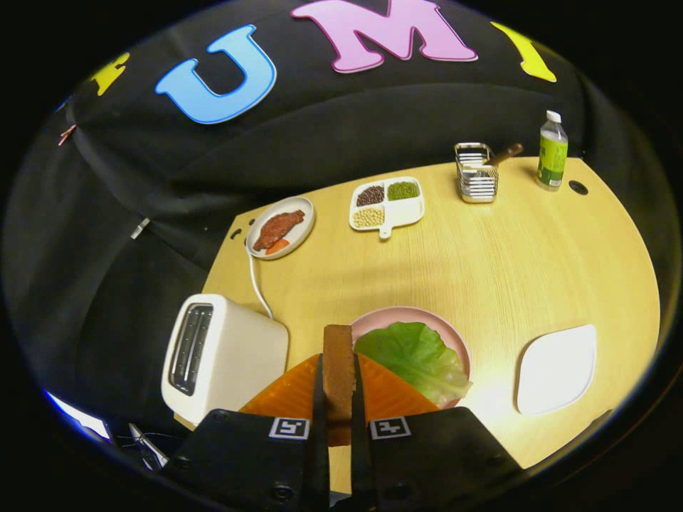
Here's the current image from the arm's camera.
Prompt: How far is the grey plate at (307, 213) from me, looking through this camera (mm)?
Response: 575 millimetres.

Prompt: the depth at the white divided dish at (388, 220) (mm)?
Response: 440 millimetres.

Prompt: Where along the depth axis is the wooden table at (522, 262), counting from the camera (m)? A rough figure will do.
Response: 0.29 metres.

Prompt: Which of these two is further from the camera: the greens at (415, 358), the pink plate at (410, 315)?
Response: The pink plate.

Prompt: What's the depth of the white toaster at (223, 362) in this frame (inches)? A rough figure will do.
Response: 9 inches.

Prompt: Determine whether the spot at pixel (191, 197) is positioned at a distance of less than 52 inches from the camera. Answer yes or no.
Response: Yes.

